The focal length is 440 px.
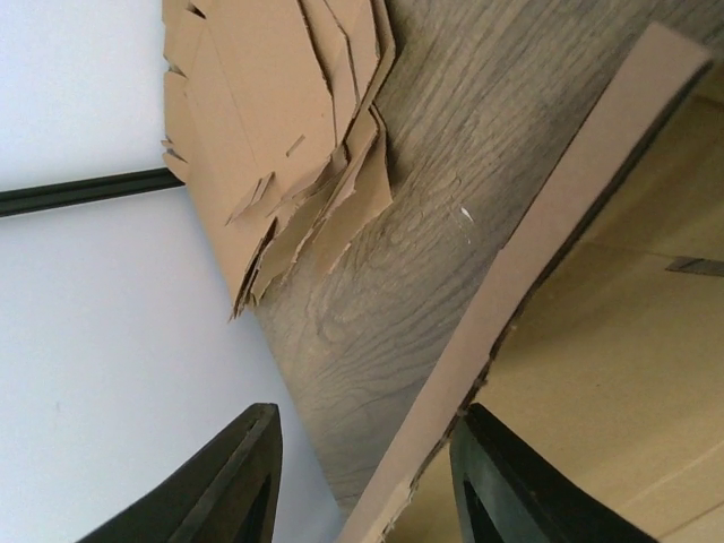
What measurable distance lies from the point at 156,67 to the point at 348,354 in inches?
19.84

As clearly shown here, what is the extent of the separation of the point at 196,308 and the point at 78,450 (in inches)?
10.37

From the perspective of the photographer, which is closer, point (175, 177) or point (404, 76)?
point (404, 76)

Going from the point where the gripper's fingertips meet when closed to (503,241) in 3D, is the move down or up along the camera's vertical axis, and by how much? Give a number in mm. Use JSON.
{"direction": "up", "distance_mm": 52}

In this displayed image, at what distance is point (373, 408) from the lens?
45.9cm

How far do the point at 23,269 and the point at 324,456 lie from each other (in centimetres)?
54.8

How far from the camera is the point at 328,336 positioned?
503 millimetres

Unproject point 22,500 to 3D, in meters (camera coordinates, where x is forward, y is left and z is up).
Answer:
(0.563, 0.434, -0.295)

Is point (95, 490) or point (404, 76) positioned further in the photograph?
point (95, 490)

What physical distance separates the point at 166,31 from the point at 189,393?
52.1 centimetres

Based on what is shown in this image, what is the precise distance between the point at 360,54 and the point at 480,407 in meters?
0.266

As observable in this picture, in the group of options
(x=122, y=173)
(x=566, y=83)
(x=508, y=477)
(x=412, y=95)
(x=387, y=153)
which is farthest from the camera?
(x=122, y=173)

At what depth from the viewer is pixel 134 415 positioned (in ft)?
2.138

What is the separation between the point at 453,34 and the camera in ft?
0.810

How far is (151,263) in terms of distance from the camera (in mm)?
765

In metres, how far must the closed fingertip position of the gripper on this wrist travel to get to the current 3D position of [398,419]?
0.346

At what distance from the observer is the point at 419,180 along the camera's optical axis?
0.996ft

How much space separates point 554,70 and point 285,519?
26.85 inches

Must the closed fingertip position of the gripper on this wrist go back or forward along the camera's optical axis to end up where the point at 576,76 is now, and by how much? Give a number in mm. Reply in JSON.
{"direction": "forward", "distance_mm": 102}

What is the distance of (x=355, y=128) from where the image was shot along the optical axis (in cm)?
33.7

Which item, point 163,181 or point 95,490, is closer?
point 95,490

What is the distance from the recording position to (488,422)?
82 millimetres

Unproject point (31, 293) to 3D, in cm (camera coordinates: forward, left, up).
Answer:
(67.2, 50.6, -3.4)

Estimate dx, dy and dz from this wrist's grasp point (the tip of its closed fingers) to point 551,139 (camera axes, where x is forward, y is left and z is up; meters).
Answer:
(0.121, -0.093, 0.099)

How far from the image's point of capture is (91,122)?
66.3cm

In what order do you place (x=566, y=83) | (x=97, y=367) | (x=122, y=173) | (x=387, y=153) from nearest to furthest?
(x=566, y=83)
(x=387, y=153)
(x=97, y=367)
(x=122, y=173)

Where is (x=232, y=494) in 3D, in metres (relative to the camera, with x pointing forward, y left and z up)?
(0.063, 0.018, -0.032)
